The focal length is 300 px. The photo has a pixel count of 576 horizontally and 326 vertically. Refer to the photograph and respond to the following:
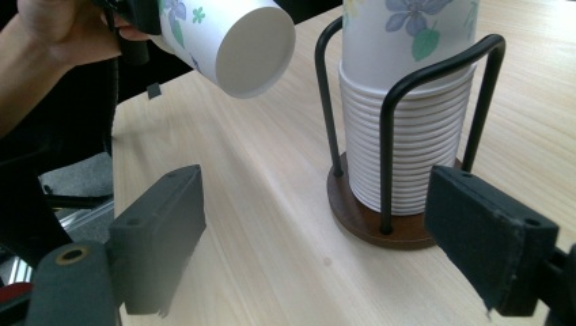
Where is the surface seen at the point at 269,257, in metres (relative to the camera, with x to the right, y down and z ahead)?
(-0.013, 0.071, 0.222)

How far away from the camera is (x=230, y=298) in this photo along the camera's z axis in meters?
0.206

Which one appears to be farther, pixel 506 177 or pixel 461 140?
pixel 461 140

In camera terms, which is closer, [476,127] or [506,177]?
[476,127]

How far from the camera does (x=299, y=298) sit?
196 millimetres

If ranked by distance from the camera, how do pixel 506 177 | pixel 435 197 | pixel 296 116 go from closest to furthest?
pixel 435 197 → pixel 506 177 → pixel 296 116

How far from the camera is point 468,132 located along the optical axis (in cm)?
26.2

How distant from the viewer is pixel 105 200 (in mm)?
1235

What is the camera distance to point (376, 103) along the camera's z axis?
0.152 m

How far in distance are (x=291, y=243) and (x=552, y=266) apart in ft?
0.576

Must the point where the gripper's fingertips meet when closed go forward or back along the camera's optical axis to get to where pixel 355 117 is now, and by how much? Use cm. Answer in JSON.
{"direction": "forward", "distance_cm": 5.9}

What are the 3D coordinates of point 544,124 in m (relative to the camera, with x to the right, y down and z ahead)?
(0.218, -0.033, 0.249)

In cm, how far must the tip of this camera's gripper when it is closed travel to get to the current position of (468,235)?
5.3

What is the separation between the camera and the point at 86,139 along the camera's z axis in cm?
110.0

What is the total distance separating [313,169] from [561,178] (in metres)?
0.185

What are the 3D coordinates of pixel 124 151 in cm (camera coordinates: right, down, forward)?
(-20.6, -1.4, 37.1)

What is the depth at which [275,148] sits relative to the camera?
306mm

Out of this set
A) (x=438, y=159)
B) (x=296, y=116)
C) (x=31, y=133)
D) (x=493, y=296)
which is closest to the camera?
(x=493, y=296)

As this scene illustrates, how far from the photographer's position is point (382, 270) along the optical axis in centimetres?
19.5

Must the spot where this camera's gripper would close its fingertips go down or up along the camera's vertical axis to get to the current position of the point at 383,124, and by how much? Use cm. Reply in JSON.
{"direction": "up", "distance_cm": 2.4}

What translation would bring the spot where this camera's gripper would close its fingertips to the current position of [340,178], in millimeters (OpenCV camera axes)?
(35, 7, 131)

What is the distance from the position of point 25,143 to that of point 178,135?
19.3 centimetres

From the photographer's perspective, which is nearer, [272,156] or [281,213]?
[281,213]

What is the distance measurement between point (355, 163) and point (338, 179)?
43mm

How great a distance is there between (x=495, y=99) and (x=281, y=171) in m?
0.217

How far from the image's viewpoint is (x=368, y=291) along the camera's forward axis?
18.8 centimetres

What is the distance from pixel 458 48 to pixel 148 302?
0.495ft
